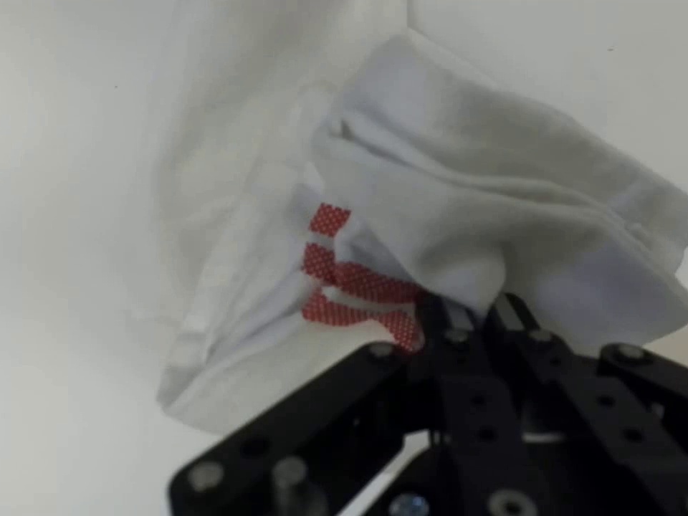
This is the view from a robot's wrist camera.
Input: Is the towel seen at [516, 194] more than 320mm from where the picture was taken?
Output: no
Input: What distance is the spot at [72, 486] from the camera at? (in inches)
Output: Roughly 14.8in.
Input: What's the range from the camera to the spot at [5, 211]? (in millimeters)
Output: 293mm from the camera.
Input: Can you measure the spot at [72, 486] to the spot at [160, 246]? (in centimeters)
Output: They're about 19.7cm apart.
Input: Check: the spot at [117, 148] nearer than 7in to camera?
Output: no
